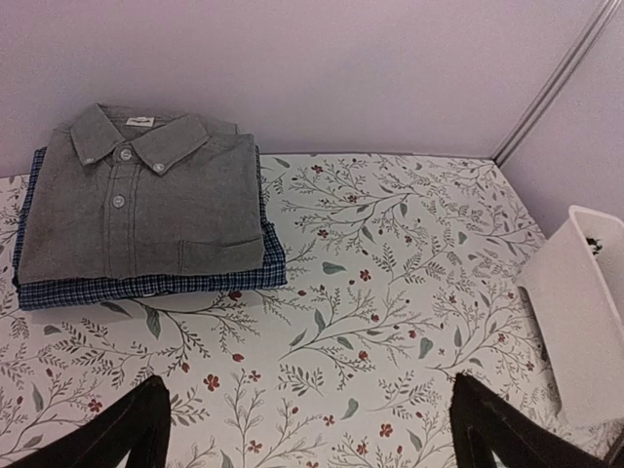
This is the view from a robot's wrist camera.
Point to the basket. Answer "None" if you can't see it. 585,312
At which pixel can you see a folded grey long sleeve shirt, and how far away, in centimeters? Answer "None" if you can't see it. 147,200, 28.5 centimeters
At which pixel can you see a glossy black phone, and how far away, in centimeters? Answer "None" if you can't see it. None
